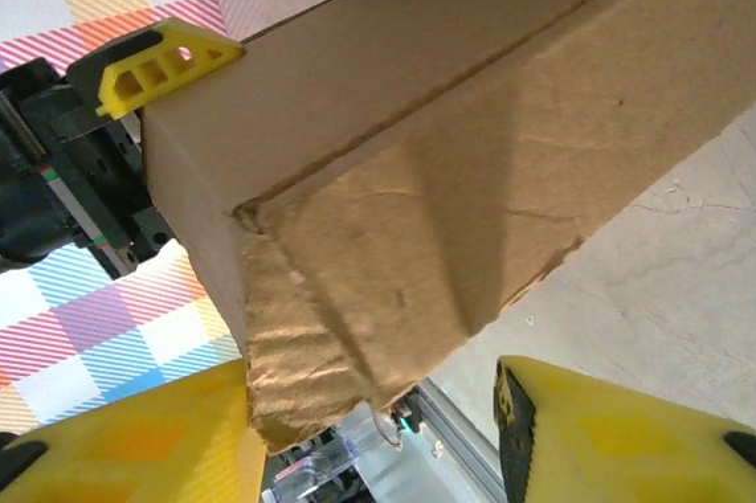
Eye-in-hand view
Is the arm lined up on the box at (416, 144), give or take 1 in?
=> Nope.
